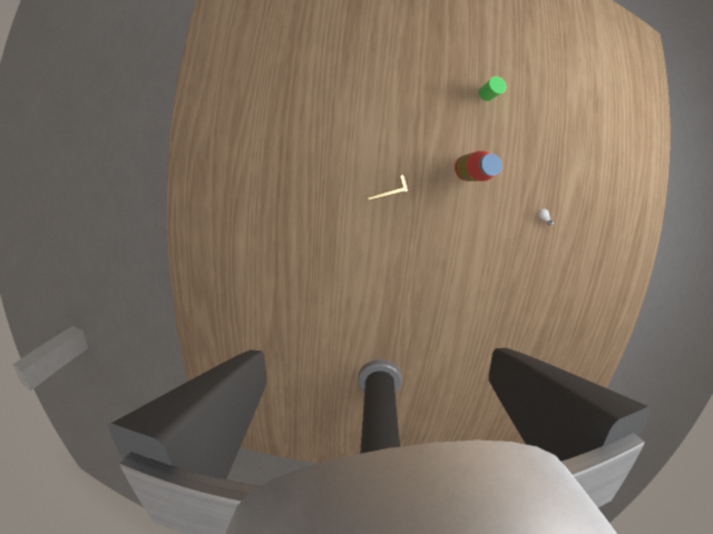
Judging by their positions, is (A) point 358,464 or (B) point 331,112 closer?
(A) point 358,464

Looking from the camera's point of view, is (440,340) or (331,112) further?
(440,340)

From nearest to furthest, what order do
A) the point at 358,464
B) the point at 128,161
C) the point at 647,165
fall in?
1. the point at 358,464
2. the point at 647,165
3. the point at 128,161

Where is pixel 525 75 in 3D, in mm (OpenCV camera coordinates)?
(313, -356, 410)

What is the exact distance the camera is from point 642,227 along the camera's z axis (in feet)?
1.52

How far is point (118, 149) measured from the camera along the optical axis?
1.23 m

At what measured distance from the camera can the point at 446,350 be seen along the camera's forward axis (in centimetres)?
56.9

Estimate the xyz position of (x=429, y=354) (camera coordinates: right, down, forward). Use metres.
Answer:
(0.148, 0.177, 0.573)

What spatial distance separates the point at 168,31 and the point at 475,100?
1690 millimetres

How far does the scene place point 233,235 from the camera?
53.0cm

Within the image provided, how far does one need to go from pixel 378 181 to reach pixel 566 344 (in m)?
0.55

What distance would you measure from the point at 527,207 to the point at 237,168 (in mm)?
536

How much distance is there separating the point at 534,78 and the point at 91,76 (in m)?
2.33

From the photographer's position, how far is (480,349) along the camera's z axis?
56.5cm

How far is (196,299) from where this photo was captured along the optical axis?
0.57 meters

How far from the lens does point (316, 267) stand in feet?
1.76

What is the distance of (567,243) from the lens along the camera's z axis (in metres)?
0.49
